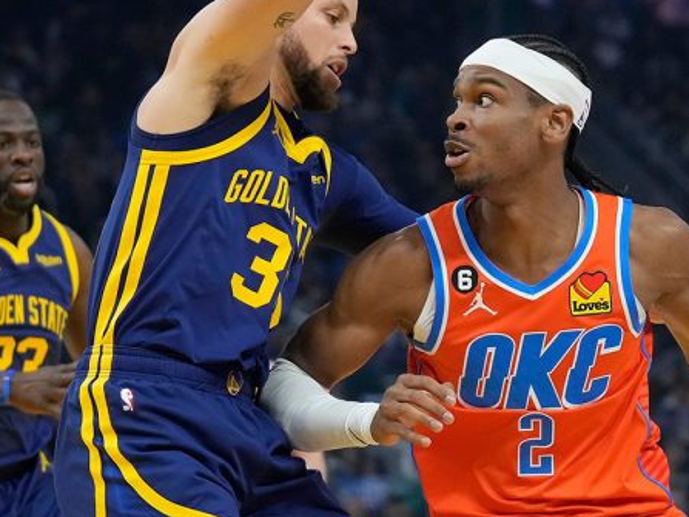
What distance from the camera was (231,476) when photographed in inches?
155

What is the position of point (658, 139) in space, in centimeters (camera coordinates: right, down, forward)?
(392, -148, 2108)

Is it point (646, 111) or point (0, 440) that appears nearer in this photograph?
point (0, 440)

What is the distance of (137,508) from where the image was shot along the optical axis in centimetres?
380

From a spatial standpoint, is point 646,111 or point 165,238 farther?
point 646,111

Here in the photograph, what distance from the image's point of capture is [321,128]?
62.9ft

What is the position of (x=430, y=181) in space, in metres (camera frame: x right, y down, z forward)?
(0.96, -0.86, 18.91)

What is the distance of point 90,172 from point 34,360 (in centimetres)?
1164

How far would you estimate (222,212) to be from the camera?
3.97 meters

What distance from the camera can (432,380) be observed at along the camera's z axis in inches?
151

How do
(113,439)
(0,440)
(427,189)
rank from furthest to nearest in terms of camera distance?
(427,189) > (0,440) > (113,439)

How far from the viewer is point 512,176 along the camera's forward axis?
4.53m

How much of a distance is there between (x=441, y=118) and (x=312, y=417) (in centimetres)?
1623

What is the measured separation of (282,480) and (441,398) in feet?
1.79

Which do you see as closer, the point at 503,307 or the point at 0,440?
the point at 503,307

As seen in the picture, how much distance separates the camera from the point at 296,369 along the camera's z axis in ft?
14.5

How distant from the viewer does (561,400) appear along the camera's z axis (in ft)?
14.4

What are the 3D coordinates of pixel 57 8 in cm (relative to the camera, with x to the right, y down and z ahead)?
(-355, -309, 2120)

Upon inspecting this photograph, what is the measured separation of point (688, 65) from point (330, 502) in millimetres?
18550

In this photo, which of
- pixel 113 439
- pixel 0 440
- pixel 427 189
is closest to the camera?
pixel 113 439

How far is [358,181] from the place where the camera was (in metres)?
4.64

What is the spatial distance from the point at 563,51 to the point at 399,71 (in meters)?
16.5

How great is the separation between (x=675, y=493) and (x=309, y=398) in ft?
30.1
